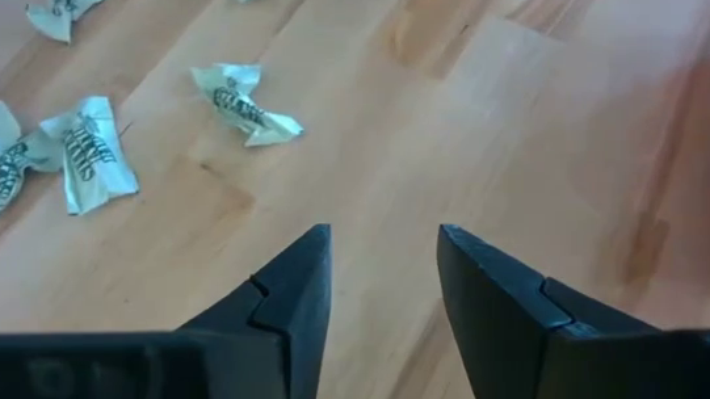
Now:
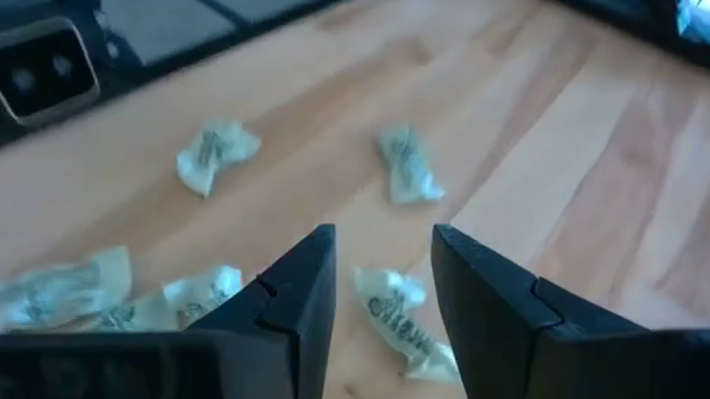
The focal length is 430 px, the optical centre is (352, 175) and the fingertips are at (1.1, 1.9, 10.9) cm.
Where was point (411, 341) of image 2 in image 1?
[244, 116]
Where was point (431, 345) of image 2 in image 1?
[261, 115]
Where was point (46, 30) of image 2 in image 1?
out of view
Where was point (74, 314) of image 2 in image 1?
out of view
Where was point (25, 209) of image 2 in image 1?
out of view
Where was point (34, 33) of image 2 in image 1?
out of view
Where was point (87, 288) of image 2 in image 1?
out of view
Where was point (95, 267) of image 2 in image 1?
out of view
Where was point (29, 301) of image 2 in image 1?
out of view
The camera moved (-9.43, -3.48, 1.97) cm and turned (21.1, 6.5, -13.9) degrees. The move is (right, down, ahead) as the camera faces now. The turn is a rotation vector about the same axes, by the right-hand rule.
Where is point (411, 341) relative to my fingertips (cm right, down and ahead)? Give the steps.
In image 1: (244, 116)
Lens distortion: small
Without the rotation = (244, 116) rotated by (-21.1, -6.5, 13.9) degrees = (188, 244)
Parallax in x = 188 - 411 = -223 px
Pixels from centre = 188 - 352 = -164 px
Depth = (focal length * move right - pixels from centre * move ahead) / parallax = (430 * (-9.43) - (-164) * 1.97) / (-223) = (-4054.9 - (-323.08)) / (-223) = -3731.82 / (-223) = 16.7 cm
Right of the camera = (x - centre x) * depth / focal length = (411 - 352) * 16.7 / 430 = 2.3 cm
Down from the camera = (y - centre y) * depth / focal length = (341 - 175) * 16.7 / 430 = 6.4 cm
From the fingertips = (right, down, depth) - fingertips = (2.3, 6.4, 16.7) - (1.1, 1.9, 10.9) = (1.2, 4.5, 5.8) cm
Is that point where the fingertips would close? no
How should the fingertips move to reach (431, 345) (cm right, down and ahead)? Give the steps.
In image 1: (261, 115)
Lens distortion: small
Without the rotation = (261, 115) rotated by (-21.1, -6.5, 13.9) degrees = (206, 247)
Parallax in x = 206 - 431 = -225 px
Pixels from centre = 206 - 352 = -146 px
Depth = (focal length * move right - pixels from centre * move ahead) / parallax = (430 * (-9.43) - (-146) * 1.97) / (-225) = (-4054.9 - (-287.62)) / (-225) = -3767.28 / (-225) = 16.7 cm
Right of the camera = (x - centre x) * depth / focal length = (431 - 352) * 16.7 / 430 = 3.1 cm
Down from the camera = (y - centre y) * depth / focal length = (345 - 175) * 16.7 / 430 = 6.6 cm
From the fingertips = (right, down, depth) - fingertips = (3.1, 6.6, 16.7) - (1.1, 1.9, 10.9) = (2.0, 4.7, 5.8) cm
Is that point where the fingertips would close? no
